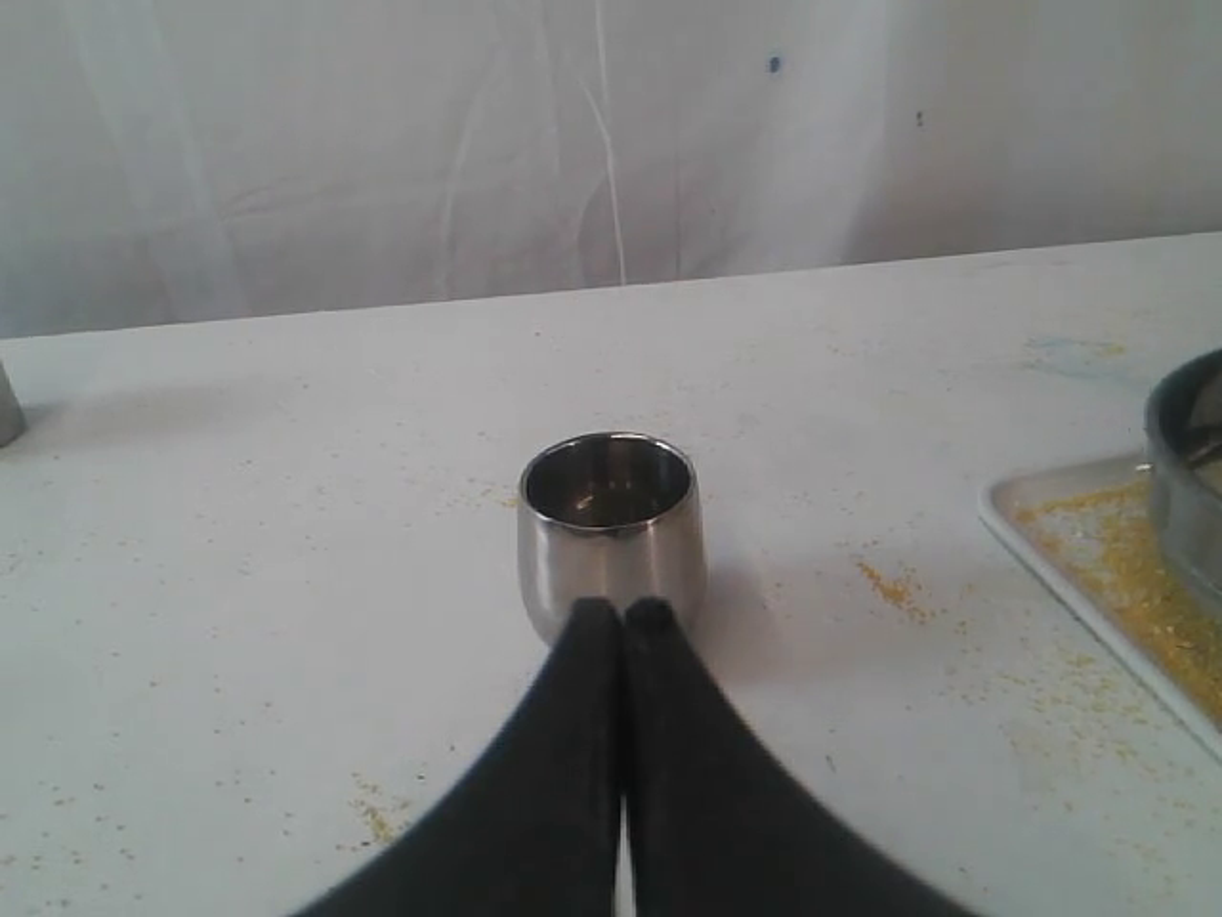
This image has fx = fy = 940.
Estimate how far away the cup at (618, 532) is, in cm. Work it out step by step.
Real span ≈ 6.7 cm
Opposite edges: (518, 545), (700, 522)
Span in the image = sqrt((700 - 518)^2 + (545 - 522)^2) = 183 px
Depth = focal length * real span / span in the image = 940 * 6.7 / 183 = 34.4 cm
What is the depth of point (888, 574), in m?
0.411
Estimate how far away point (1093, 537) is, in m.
0.423
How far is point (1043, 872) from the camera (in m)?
0.283
